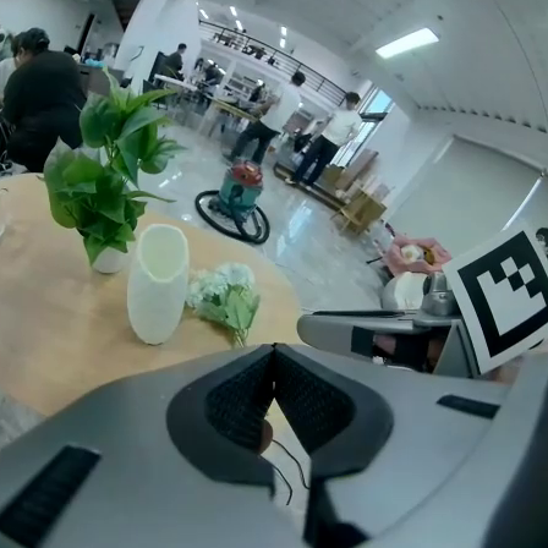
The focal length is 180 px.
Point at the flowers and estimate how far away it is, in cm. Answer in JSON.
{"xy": [224, 296], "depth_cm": 31.4}
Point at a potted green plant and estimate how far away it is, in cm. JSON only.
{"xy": [110, 182], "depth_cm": 18.3}
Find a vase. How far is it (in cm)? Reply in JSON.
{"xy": [159, 283], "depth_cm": 16.1}
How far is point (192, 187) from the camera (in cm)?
155.8
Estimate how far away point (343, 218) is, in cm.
308.3
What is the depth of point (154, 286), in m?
0.163
